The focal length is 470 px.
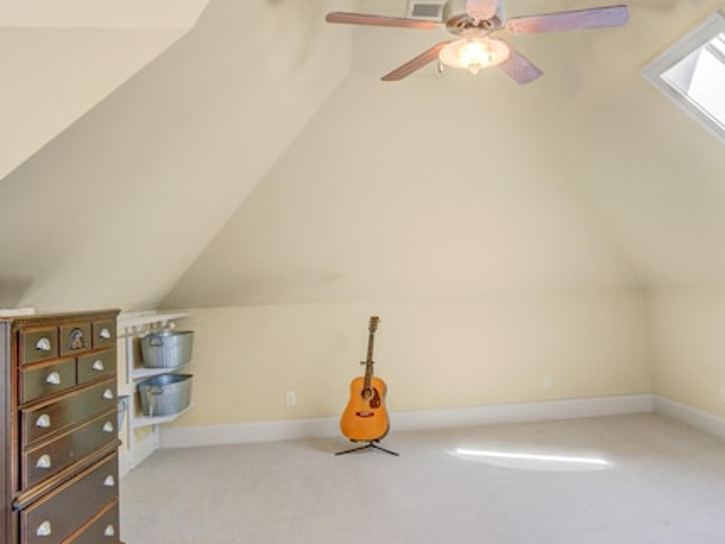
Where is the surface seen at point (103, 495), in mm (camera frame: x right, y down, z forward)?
(-1108, 986, 2232)

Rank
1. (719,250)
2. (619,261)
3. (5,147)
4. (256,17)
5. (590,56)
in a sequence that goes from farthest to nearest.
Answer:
(619,261), (719,250), (590,56), (256,17), (5,147)

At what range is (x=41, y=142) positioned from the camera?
5.30 ft

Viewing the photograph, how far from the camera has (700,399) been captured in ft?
11.8

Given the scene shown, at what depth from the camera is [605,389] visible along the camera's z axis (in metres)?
4.27

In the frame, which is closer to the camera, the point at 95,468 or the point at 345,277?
the point at 95,468

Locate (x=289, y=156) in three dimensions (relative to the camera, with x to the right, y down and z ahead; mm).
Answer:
(-451, -756, 3278)

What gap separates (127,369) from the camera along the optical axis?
144 inches

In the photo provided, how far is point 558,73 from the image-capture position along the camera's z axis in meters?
2.71

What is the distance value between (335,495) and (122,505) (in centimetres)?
125

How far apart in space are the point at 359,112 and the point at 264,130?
2.01 feet

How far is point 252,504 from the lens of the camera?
2898mm

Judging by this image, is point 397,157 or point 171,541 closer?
point 171,541

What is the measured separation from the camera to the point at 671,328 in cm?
397

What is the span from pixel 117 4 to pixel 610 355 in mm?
4443

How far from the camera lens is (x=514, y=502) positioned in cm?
258

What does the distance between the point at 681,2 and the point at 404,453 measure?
322 cm

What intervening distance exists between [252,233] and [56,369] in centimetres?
192

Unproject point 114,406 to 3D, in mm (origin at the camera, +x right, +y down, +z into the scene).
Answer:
(-1133, 634, 2390)

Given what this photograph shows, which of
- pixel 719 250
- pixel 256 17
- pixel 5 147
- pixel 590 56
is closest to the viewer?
pixel 5 147

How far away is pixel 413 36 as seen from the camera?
8.45ft

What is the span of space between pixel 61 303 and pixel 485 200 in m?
2.69

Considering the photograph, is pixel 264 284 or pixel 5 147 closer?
pixel 5 147
